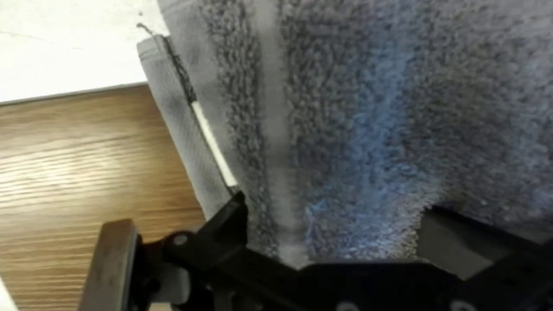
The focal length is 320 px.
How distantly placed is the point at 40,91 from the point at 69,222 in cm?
6.5

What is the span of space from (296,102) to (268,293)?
62mm

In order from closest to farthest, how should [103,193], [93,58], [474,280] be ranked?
1. [474,280]
2. [93,58]
3. [103,193]

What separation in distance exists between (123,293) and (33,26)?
11.1 cm

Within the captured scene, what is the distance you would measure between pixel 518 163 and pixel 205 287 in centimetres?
11.6

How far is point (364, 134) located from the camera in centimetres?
11.4

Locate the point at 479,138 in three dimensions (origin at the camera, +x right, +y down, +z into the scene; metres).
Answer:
(0.073, -0.006, 0.113)

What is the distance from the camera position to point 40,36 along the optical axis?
0.124 meters

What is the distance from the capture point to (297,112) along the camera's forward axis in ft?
0.365

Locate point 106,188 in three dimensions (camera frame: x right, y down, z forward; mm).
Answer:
(-79, 15, 149)

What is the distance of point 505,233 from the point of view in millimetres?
107

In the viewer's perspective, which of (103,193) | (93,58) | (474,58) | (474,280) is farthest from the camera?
(103,193)

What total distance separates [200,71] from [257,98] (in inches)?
0.91

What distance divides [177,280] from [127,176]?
0.245 ft

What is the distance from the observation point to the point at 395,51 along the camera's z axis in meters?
0.104

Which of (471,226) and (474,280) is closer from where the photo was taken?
(474,280)

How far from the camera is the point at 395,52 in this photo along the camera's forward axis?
104 millimetres

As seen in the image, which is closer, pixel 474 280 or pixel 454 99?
pixel 474 280

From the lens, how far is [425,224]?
10.4 centimetres

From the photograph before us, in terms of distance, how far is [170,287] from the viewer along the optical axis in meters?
0.086

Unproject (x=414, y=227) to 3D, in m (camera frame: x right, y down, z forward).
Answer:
(0.055, 0.029, 0.127)

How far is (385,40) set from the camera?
0.335ft

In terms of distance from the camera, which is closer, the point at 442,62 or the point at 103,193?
the point at 442,62
